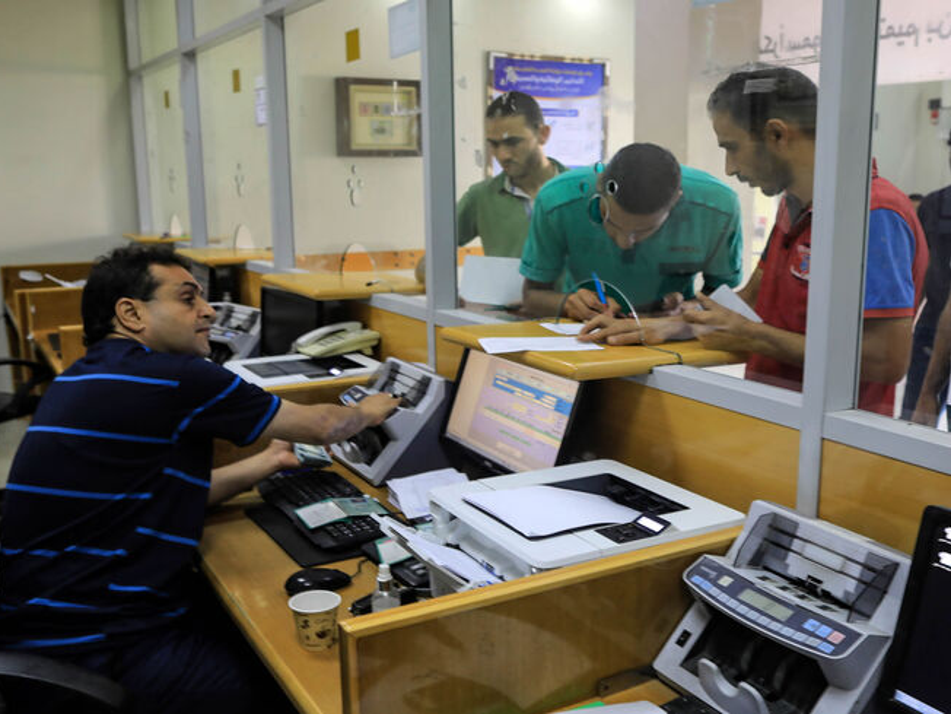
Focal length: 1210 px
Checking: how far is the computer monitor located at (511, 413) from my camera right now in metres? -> Roughly 2.68 meters.
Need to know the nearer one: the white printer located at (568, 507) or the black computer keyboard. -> The white printer is closer.
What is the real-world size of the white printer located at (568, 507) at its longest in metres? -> Looks like 0.54 meters.
